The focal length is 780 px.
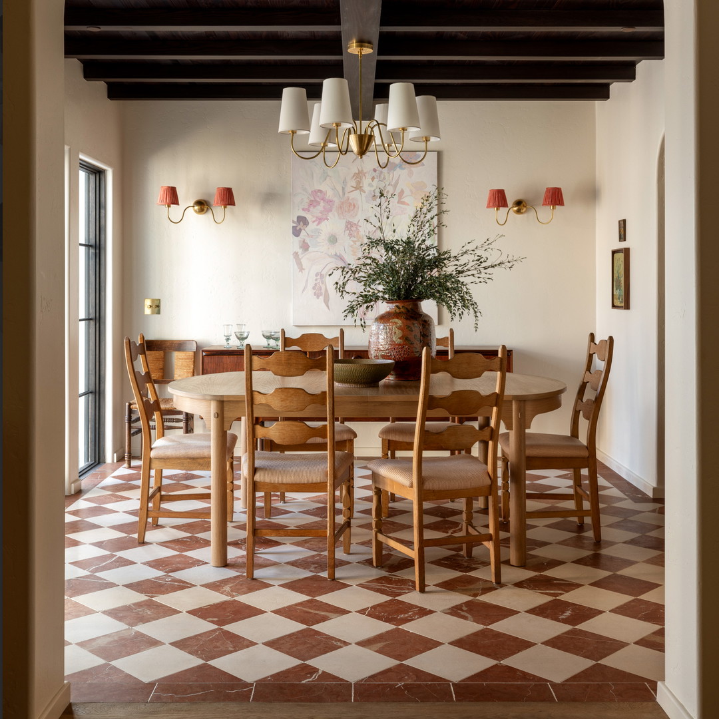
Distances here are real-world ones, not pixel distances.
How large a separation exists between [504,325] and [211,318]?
2.45m

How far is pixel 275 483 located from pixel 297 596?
51 centimetres

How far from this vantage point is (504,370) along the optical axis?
11.3 ft

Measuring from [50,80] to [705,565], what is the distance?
227 cm

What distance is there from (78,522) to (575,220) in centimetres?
445

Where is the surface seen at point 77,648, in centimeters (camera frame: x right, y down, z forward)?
(-103, 105, 285)

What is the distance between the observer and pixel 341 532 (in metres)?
3.71

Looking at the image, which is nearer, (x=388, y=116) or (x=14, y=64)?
(x=14, y=64)

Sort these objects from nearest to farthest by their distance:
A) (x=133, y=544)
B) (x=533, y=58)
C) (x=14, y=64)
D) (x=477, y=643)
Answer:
1. (x=14, y=64)
2. (x=477, y=643)
3. (x=133, y=544)
4. (x=533, y=58)

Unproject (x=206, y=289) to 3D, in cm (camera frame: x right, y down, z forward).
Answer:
(-128, -58, 655)

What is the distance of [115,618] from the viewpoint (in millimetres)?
3137

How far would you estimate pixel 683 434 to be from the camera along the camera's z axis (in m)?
2.23

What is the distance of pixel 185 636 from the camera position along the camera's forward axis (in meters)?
2.95

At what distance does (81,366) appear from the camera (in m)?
5.95

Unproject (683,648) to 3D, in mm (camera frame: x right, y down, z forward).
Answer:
(923, 822, 2225)

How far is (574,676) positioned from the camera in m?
2.62

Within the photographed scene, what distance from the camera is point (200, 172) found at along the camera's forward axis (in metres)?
6.48

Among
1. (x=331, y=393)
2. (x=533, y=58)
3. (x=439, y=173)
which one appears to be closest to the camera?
(x=331, y=393)

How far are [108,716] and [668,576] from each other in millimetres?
1726

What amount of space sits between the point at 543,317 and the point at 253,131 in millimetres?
2856

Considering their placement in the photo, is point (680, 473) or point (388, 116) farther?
point (388, 116)

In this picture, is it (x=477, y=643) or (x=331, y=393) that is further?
(x=331, y=393)

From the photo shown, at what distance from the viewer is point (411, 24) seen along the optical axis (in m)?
4.34
